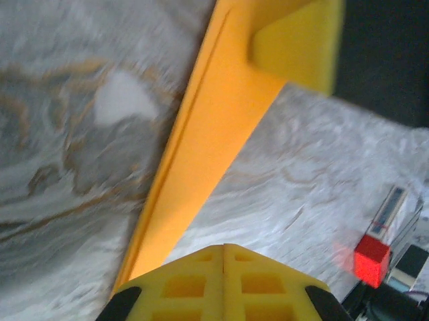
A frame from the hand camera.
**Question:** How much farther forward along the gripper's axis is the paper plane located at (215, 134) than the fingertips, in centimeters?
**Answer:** 4 cm in the pointing direction.

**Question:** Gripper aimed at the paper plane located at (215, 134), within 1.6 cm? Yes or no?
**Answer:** no

